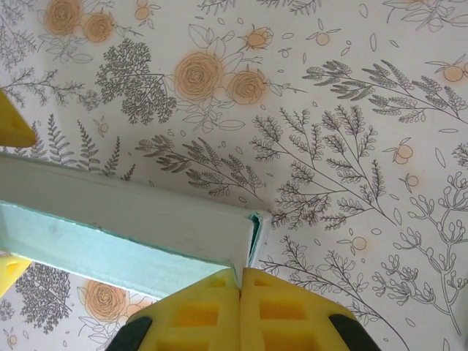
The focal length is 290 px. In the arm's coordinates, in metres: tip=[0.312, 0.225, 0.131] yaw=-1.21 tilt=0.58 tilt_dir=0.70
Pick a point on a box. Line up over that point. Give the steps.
Box: pixel (110, 234)
Spot straight below the gripper: (272, 240)
Error right in the picture ≈ -0.048 m
Error up in the picture ≈ 0.016 m
Picture right, in the arm's axes = (cos(yaw), sin(yaw)) = (cos(-1.21), sin(-1.21)) = (0.353, -0.936)
Picture up, in the arm's axes = (-sin(yaw), cos(yaw)) = (0.936, 0.353)
Move = error right × picture right + error up × picture up = -0.048 × (0.353, -0.936) + 0.016 × (0.936, 0.353) = (-0.002, 0.051) m
Goal = tip + move = (0.312, 0.225) + (-0.002, 0.051) = (0.310, 0.276) m
Distance to move = √((-0.002)² + 0.051²) = 0.051 m
Lined up before the move (within 0.02 m)? 0.051 ≥ 0.02, so no
